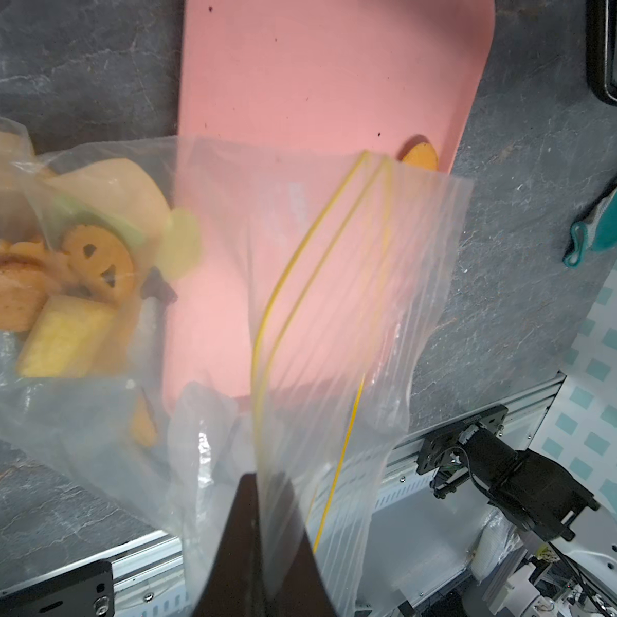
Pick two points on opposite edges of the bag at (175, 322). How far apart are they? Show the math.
True size ≈ 27.8 cm
Endpoints: (154, 524), (196, 138)
Size in the image = √((196 - 154)² + (524 - 138)²) = 388 px
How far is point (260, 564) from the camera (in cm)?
7.0
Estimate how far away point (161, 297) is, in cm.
21.2
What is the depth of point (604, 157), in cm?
41.7
